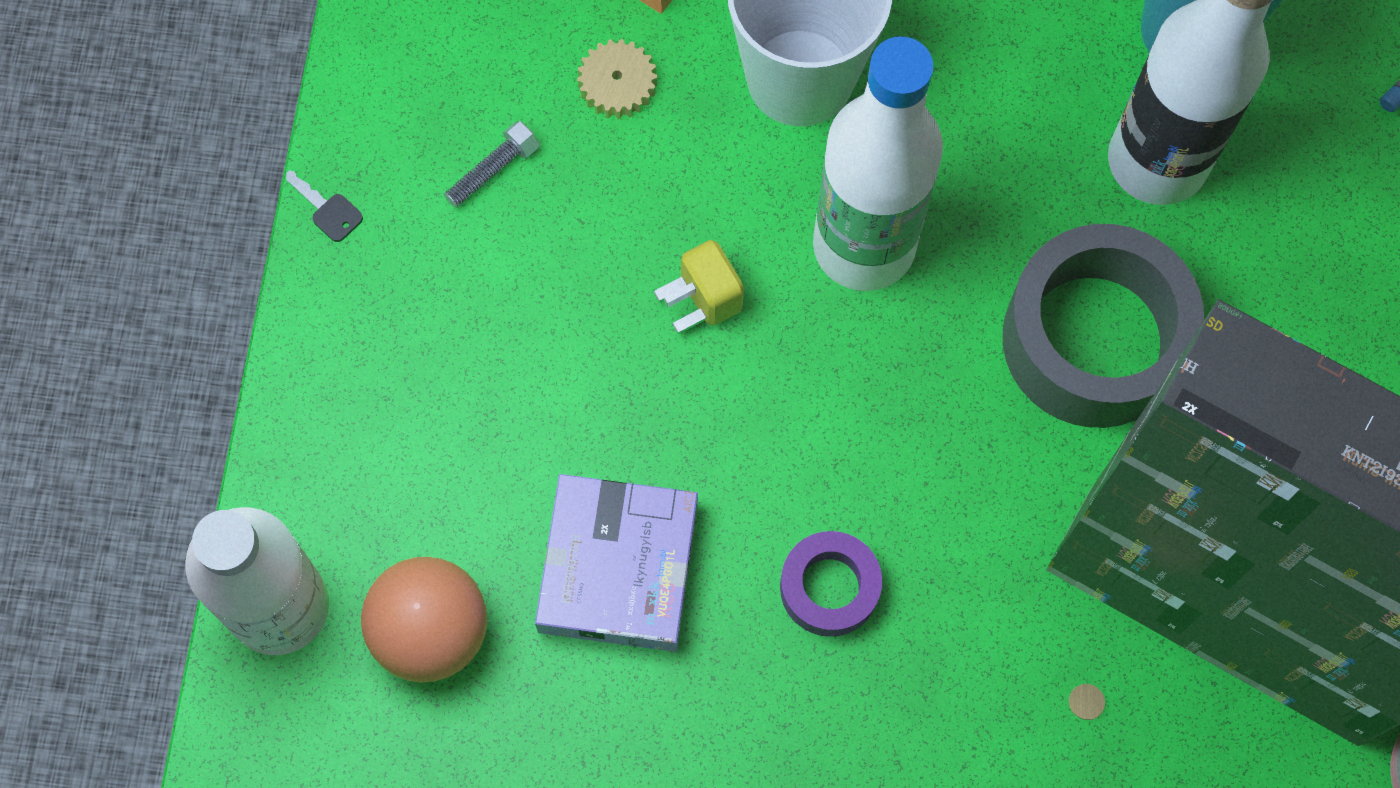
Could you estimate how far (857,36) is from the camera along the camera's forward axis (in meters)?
1.271

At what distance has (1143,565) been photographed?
1114 millimetres

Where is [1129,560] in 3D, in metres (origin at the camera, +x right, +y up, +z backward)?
(0.219, -0.085, -1.119)

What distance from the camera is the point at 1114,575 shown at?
1.154 meters

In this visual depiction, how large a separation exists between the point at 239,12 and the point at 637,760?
4.334ft

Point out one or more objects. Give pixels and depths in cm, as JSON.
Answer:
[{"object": "key", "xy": [329, 210], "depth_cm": 127.2}, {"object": "gear", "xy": [621, 68], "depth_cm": 129.2}]

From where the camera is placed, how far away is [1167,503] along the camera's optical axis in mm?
1017

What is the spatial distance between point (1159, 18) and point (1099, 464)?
26.0cm

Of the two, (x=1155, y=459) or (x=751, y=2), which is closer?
(x=1155, y=459)

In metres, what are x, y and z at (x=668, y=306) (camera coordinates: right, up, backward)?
(-0.018, 0.049, -1.231)

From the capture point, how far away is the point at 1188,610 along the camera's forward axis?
3.733ft

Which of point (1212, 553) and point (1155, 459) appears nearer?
point (1155, 459)

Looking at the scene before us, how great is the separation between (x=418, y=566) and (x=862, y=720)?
25.3cm

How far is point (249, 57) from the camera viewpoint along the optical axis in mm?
2259

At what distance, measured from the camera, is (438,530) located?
3.996 feet

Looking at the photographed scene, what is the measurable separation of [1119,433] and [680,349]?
9.95 inches

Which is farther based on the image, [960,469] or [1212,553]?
[960,469]

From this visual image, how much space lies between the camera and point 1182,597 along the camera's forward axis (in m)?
1.125
